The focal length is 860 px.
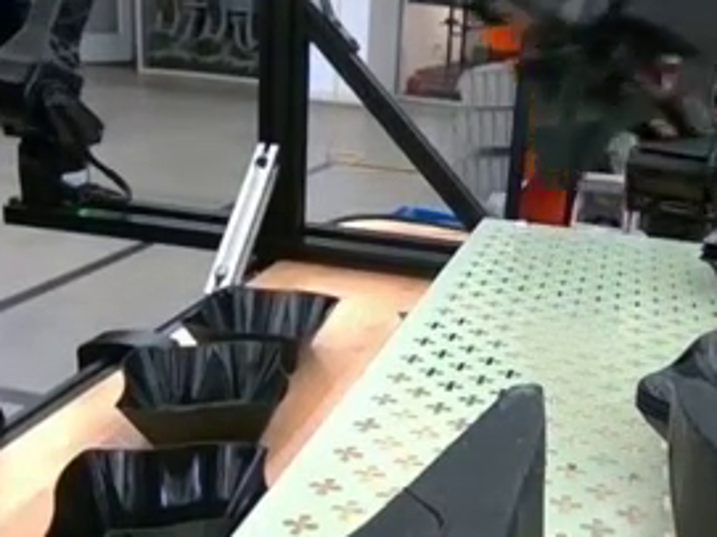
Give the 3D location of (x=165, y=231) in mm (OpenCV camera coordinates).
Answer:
(-184, -37, 894)

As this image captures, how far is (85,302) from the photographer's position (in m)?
3.01

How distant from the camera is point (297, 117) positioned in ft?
2.68

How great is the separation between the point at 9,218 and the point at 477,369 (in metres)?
0.78

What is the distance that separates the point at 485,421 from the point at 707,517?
0.03 meters

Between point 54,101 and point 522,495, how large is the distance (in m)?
0.86

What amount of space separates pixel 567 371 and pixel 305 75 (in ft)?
1.92

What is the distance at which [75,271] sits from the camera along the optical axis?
10.573 feet

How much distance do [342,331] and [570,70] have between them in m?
0.28

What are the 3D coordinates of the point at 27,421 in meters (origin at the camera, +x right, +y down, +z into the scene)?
(-0.178, 0.085, 0.514)

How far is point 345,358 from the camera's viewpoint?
624 mm

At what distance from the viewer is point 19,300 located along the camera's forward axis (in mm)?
2988

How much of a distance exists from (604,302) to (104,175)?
0.72m

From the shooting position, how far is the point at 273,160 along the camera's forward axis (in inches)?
32.20

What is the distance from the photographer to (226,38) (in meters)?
5.06

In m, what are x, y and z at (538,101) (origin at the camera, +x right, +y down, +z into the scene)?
(0.107, -0.099, 0.494)

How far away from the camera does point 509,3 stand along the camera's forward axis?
46.1cm

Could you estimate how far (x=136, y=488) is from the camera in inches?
16.47
